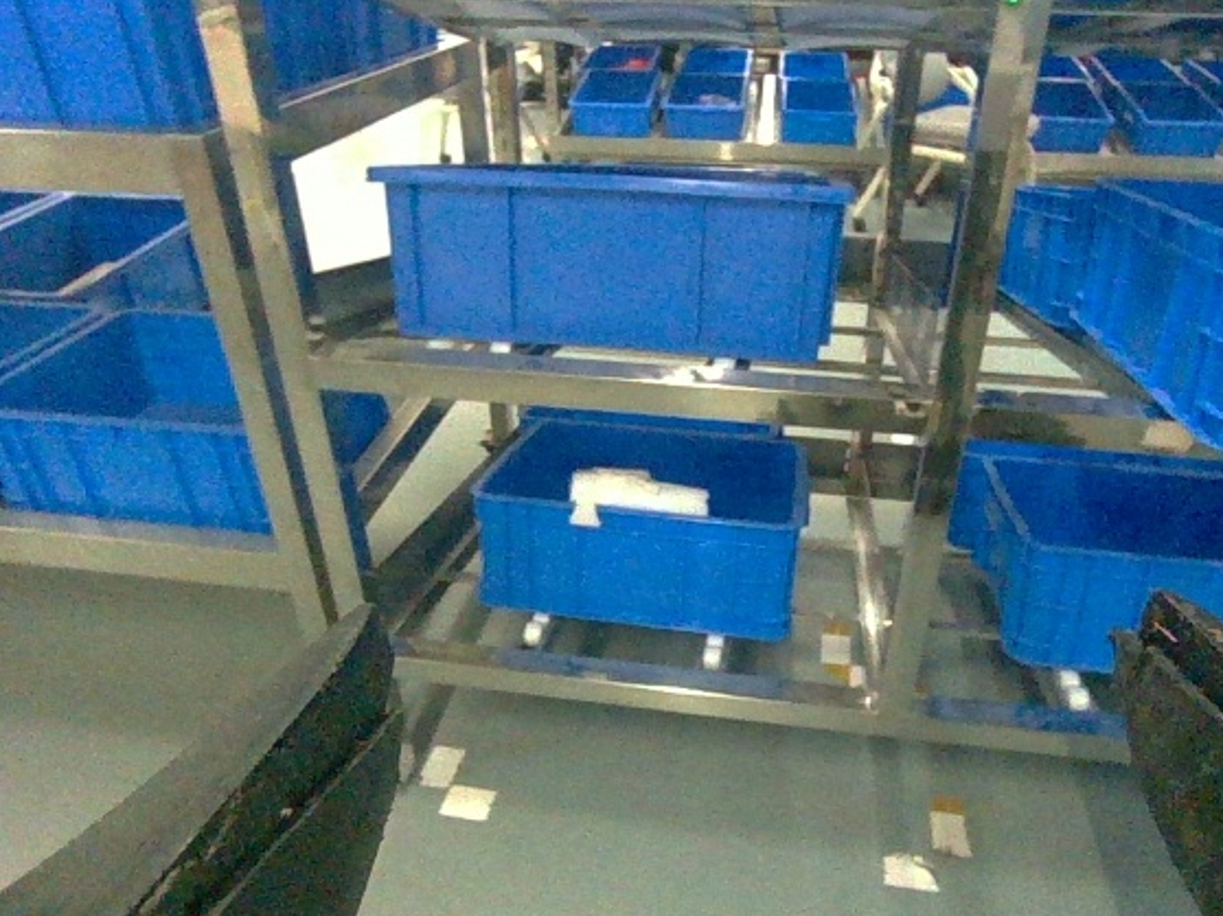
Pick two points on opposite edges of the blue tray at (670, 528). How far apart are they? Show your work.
Actual span ≈ 40.6 cm
Opposite edges: (476, 507), (797, 543)
Apparent span = √((797 - 476)² + (543 - 507)²) = 323 px
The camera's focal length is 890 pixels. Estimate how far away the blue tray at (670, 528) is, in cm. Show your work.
Distance from the camera = focal length · actual span / apparent span = 890 · 40.6 / 323 = 111.9 cm
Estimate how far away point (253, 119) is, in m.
0.788
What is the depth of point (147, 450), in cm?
108.9
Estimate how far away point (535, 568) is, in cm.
115.4
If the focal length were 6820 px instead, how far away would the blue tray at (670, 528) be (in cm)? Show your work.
Distance from the camera = focal length · actual span / apparent span = 6820 · 40.6 / 323 = 857.3 cm
